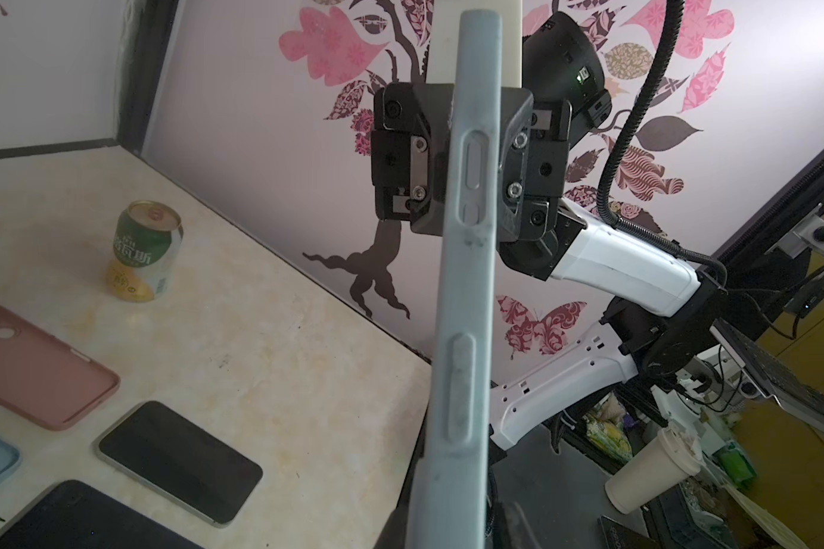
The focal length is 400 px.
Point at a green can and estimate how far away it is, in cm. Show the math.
Position in the image: (150, 232)
Edges: (134, 301), (156, 202)
Size in pixels = sqrt((156 - 134)^2 + (301 - 202)^2) = 101 px
Actual size: about 12.2 cm
Distance from the camera = focal length * actual size / size in pixels = 400 * 12.2 / 101 = 48.3 cm
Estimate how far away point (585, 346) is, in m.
0.491
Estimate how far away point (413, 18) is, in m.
0.658
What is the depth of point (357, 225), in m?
0.806
